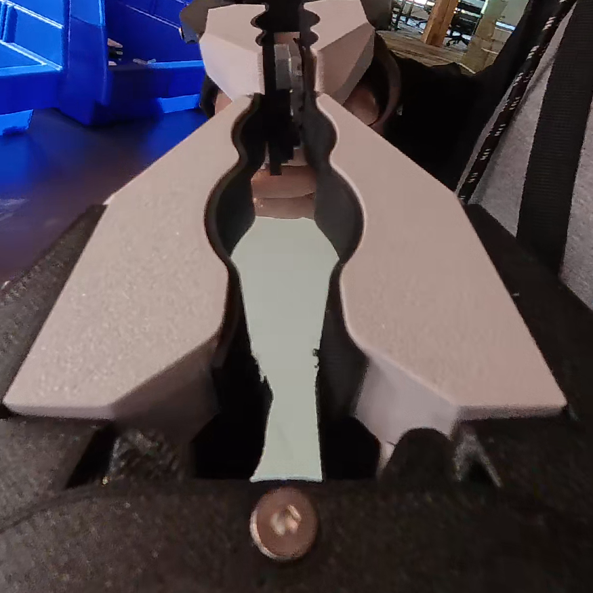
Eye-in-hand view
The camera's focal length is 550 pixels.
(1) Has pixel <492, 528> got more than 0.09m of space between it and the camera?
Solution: No.
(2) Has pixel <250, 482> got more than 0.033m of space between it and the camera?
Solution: Yes.
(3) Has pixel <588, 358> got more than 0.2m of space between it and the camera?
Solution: No.
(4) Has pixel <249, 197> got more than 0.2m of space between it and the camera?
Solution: No.
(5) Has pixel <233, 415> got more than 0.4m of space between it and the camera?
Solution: No.
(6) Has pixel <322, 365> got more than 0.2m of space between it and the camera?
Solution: Yes.
